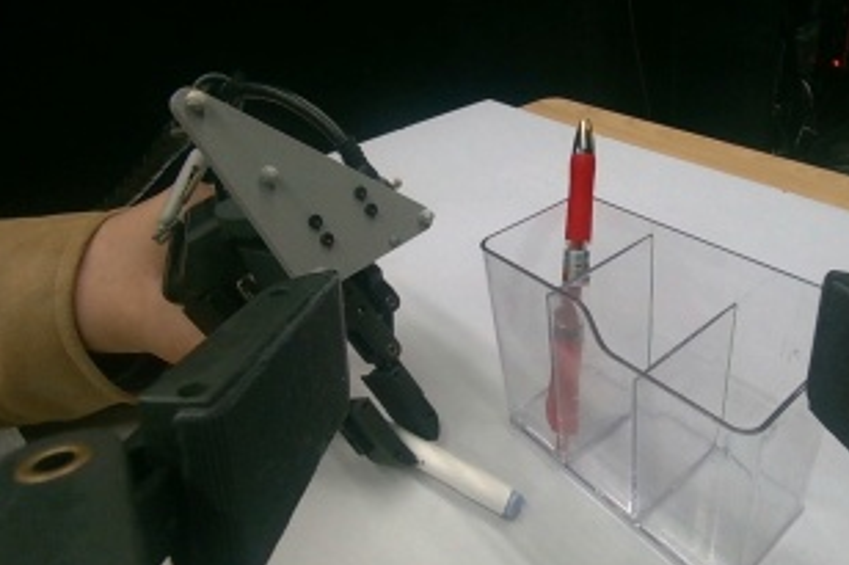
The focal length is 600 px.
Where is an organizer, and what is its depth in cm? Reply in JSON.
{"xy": [720, 425], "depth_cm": 17.4}
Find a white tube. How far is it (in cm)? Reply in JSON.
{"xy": [461, 475], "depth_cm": 25.8}
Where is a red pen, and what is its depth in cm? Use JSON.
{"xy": [560, 406], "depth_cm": 24.5}
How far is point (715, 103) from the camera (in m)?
1.671
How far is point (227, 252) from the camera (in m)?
0.222
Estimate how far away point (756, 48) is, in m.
1.540
